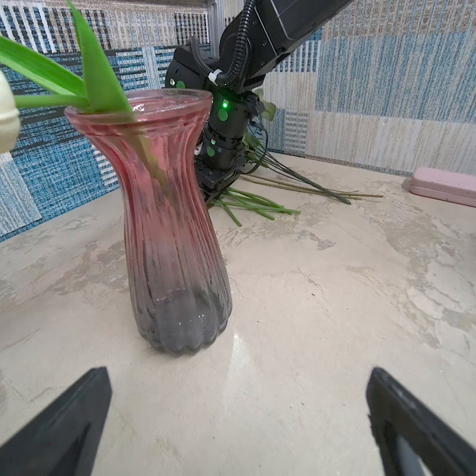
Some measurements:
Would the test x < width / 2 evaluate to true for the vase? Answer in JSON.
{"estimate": "yes"}

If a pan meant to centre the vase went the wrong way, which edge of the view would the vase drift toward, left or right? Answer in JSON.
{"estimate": "left"}

